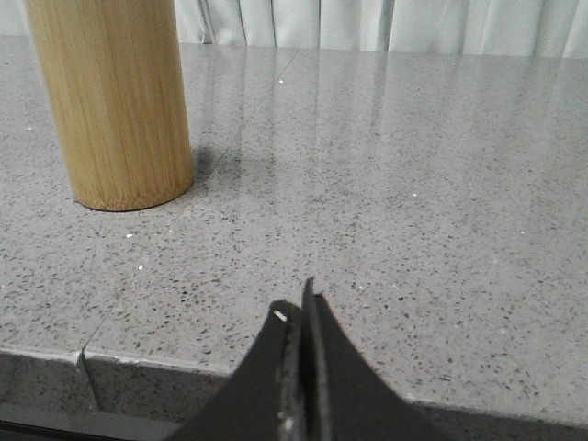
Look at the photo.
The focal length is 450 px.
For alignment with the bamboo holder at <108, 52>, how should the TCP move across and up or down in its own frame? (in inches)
left 4.0; up 2.5
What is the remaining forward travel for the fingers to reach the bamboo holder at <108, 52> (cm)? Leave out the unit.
15.6
